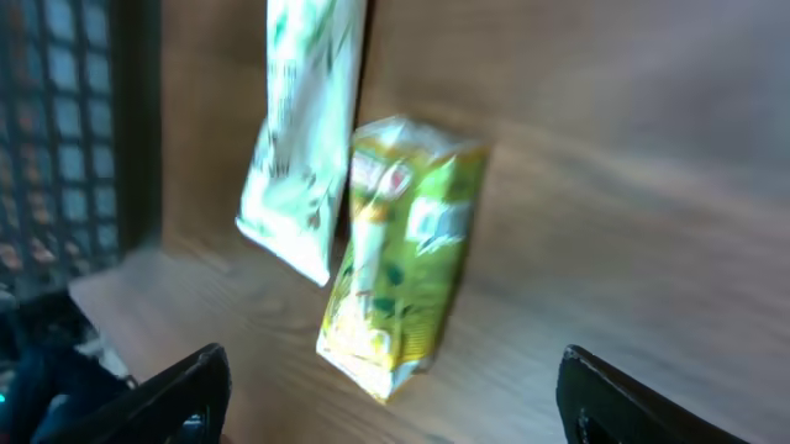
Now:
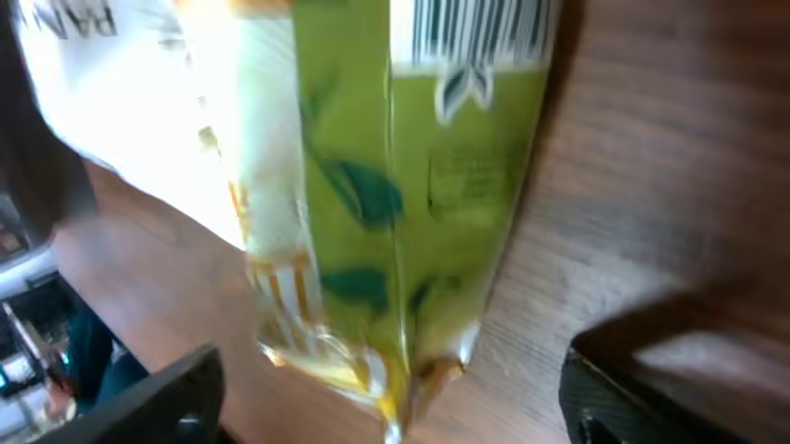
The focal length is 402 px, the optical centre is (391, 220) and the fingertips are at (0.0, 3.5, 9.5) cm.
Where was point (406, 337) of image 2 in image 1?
[399, 328]
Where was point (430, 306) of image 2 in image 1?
[408, 316]
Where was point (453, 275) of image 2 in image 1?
[418, 307]
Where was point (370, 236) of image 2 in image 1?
[393, 287]
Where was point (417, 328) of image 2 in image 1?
[403, 325]
